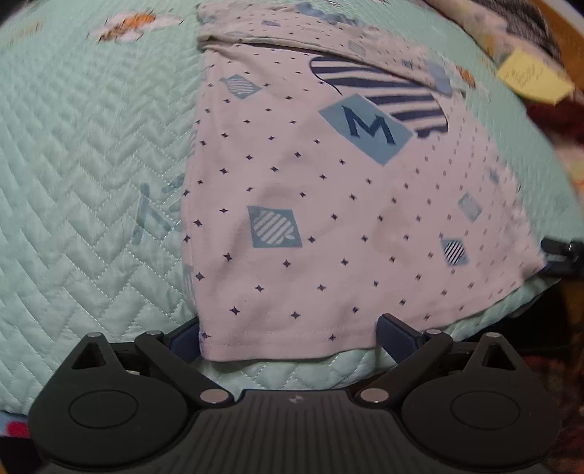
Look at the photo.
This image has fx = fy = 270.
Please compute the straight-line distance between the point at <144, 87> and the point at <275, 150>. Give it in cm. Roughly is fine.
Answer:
about 13cm
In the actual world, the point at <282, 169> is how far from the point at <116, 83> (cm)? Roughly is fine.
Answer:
about 18cm
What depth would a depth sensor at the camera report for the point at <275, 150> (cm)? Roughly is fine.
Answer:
about 17cm
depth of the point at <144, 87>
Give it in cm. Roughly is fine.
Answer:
about 17cm
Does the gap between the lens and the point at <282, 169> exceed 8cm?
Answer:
yes
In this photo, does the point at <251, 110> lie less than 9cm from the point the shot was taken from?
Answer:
no
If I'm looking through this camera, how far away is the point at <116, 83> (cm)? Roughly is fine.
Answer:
about 17cm
